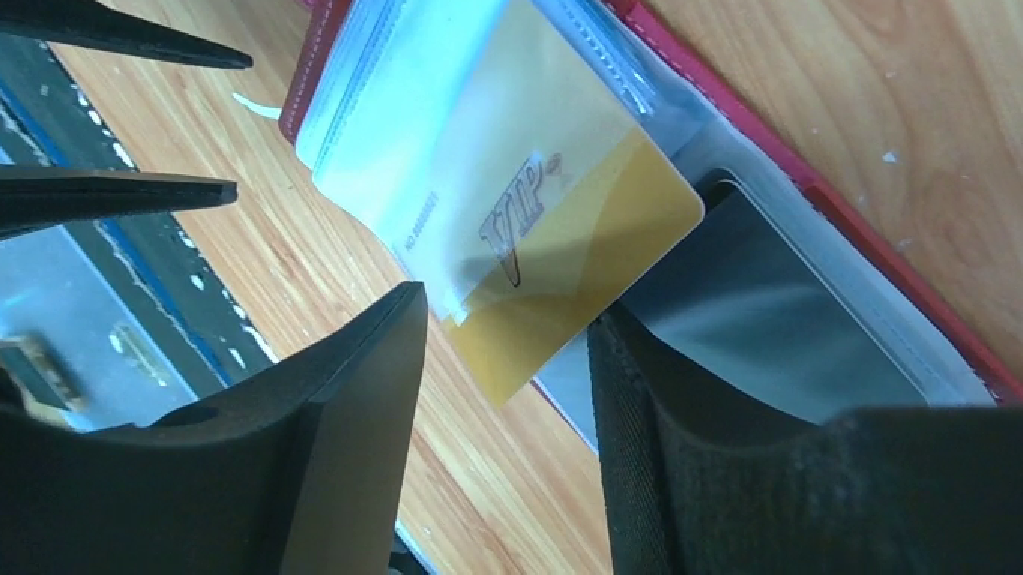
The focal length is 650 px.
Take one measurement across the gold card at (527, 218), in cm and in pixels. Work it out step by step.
Actual size ≈ 5.3 cm
Endpoints: (443, 127), (608, 305)
Size in pixels = √((608 − 443)² + (305 − 127)²) = 243 px
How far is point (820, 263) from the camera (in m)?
0.110
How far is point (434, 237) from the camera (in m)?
0.157
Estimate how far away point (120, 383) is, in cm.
45.4
